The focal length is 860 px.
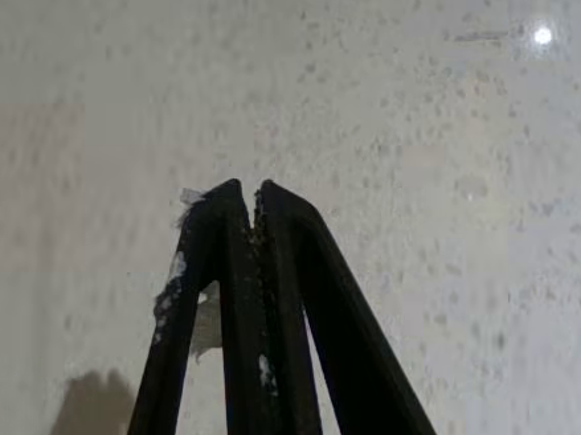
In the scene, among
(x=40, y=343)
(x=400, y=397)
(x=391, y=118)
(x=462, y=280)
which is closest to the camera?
(x=400, y=397)

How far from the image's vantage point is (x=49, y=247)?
0.860 ft

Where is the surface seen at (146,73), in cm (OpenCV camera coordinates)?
(-5.1, -5.0, 29.6)

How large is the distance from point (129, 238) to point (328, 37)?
104 millimetres

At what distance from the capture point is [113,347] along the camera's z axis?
24.9 centimetres

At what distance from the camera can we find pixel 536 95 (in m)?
0.31

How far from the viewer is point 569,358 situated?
0.26 m

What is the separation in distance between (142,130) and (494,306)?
124mm

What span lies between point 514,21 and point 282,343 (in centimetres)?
24.7

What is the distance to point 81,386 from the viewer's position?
0.796 ft

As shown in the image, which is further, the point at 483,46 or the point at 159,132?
the point at 483,46

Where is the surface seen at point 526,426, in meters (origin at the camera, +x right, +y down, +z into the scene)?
(0.065, 0.059, 0.253)

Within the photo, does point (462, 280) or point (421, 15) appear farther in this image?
point (421, 15)

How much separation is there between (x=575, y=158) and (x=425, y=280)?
0.07 m

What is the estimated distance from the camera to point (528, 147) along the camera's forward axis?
0.30 metres

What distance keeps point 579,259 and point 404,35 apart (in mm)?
98

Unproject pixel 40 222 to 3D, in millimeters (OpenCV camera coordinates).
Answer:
(-80, 1, 266)

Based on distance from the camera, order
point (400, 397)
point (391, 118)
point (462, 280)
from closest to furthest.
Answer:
point (400, 397) < point (462, 280) < point (391, 118)

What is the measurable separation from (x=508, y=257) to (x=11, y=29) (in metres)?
0.18

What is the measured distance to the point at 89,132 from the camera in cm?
28.3

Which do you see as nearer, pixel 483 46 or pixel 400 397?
pixel 400 397

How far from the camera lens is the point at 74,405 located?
0.787ft

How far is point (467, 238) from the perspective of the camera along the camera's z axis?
10.99 inches
